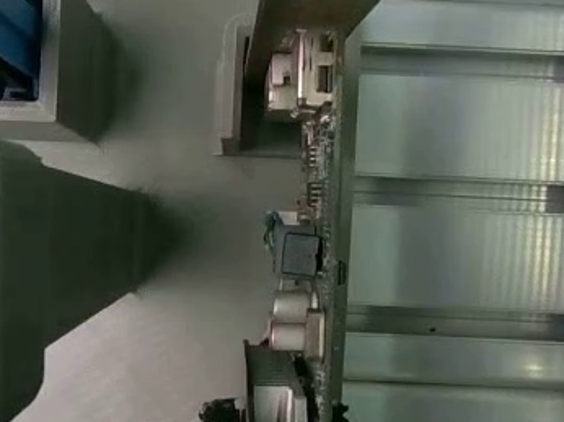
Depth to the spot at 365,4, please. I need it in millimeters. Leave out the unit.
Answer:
97
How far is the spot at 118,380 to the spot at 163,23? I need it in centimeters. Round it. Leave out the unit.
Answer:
11
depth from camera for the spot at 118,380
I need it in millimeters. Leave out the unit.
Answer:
188
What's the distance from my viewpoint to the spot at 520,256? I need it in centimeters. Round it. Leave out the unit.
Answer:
20
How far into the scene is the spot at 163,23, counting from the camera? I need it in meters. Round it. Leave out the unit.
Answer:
0.19
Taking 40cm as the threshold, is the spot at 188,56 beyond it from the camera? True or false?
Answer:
false
